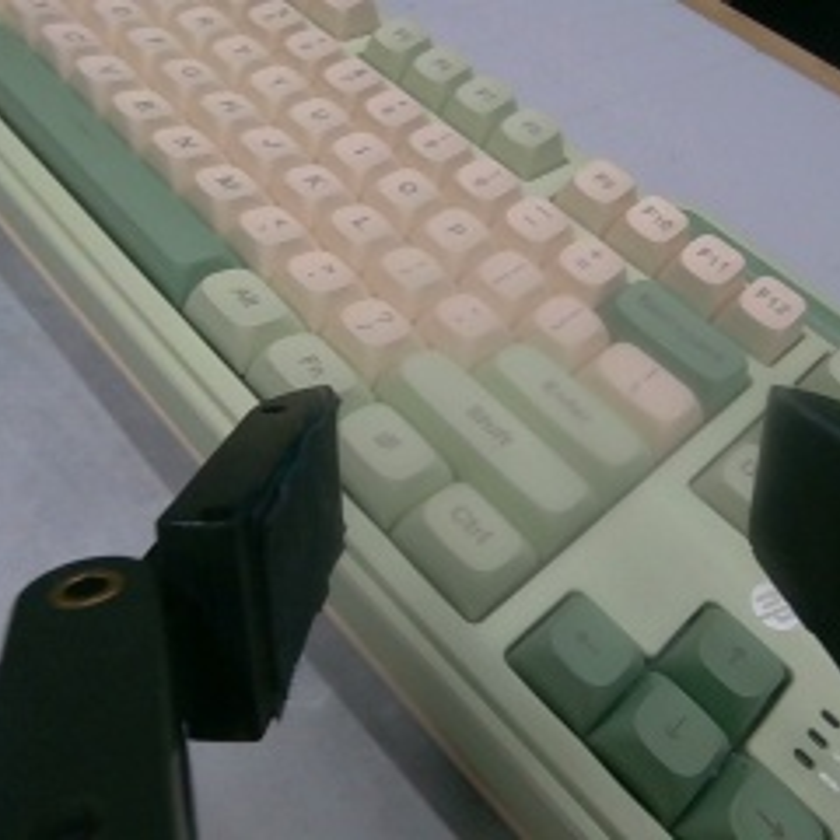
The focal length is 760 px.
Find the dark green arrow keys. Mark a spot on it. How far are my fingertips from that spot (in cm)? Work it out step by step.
Where the fingertips would meet: pixel (548, 464), depth ≈ 11.2 cm
Dark green arrow keys: pixel (656, 691), depth ≈ 12.6 cm
Forward = object depth - fingertip depth = 12.6 - 11.2 = 1.4 cm
Right of the fingertips ≈ 1.9 cm
Down from the fingertips ≈ 3.9 cm
Distance = sqrt(forward^2 + right^2 + down^2) = sqrt(1.4^2 + 1.9^2 + 3.9^2) = 4.6 cm
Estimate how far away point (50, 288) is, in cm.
18.8
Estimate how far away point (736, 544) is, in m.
0.155
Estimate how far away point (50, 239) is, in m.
0.174
